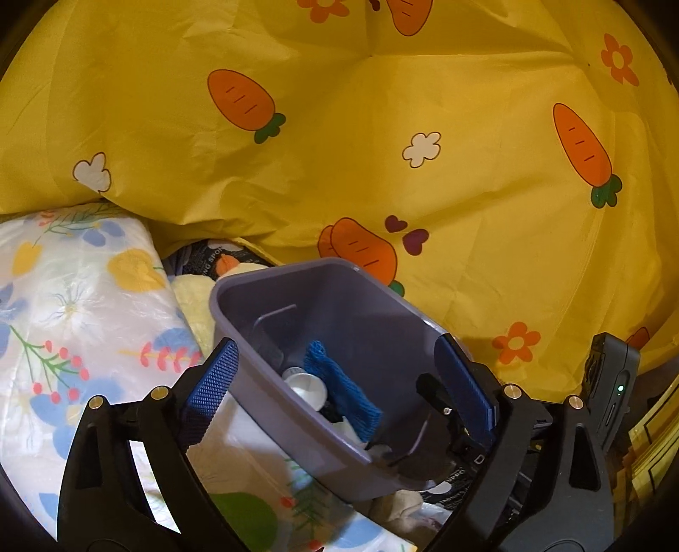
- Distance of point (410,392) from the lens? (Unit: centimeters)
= 33.4
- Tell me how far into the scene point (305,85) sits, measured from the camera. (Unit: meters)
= 0.356
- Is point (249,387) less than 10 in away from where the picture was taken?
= Yes.
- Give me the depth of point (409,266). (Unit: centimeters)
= 43.6
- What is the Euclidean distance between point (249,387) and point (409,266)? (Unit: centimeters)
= 33.9
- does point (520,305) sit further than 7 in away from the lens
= Yes.
